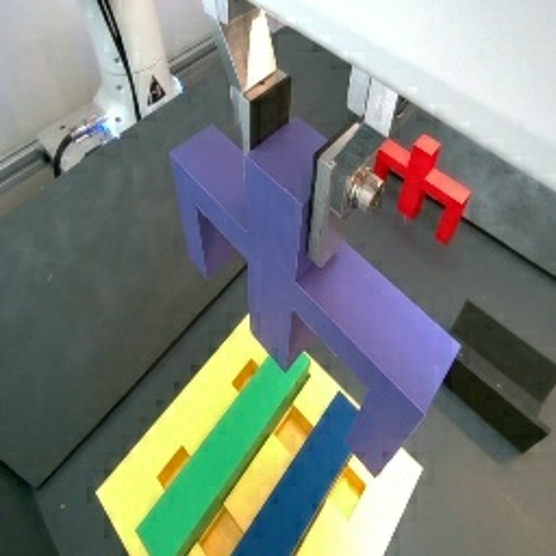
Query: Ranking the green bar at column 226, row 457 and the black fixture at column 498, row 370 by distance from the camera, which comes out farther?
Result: My answer is the black fixture.
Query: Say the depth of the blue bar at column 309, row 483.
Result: About 30.6 cm from the camera.
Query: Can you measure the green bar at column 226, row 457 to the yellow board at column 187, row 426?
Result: Around 6.3 cm.
